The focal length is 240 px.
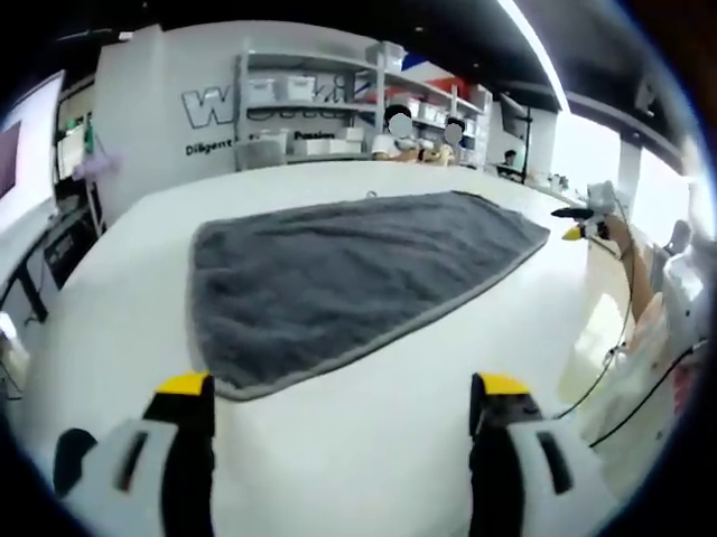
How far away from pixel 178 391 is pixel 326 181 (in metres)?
0.656

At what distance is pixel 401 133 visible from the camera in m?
1.607

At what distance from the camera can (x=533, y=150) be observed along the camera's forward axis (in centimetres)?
393.0

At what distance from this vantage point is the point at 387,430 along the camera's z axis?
11.0 centimetres

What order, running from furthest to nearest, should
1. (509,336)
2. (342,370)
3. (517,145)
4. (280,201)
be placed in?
(517,145)
(280,201)
(509,336)
(342,370)

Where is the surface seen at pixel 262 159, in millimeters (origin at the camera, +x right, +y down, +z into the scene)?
(-606, -741, 1384)

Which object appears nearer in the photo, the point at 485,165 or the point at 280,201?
the point at 280,201

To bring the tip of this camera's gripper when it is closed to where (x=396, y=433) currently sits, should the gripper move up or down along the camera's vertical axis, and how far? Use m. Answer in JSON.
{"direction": "down", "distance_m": 0.042}

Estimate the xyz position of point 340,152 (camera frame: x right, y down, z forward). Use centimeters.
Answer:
(-13.1, -122.6, 226.3)

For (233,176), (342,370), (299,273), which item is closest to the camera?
(342,370)

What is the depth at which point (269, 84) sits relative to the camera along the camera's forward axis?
60.94 inches

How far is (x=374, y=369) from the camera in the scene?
0.148 metres

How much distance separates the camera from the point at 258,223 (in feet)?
1.038

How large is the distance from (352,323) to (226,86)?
279.9 centimetres

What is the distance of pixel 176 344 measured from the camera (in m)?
0.147

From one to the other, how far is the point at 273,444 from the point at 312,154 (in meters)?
2.395

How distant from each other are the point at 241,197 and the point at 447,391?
1.881 ft

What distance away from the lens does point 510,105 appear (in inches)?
50.66

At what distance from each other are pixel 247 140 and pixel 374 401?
2.698 m

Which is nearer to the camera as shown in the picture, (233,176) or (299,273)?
(299,273)

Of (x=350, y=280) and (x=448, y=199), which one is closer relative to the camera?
(x=350, y=280)

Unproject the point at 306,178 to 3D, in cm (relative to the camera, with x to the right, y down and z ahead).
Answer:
(-14.7, -28.9, 70.1)

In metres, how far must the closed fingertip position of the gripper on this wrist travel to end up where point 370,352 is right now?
0.038

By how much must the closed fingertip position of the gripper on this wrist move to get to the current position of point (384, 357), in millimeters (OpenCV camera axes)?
(25, 12, 32)

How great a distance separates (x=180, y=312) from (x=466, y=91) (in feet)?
20.056

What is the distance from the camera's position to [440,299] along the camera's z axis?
20.6 cm

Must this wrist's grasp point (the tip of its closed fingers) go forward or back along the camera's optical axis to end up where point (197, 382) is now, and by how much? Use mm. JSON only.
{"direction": "back", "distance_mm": 44}
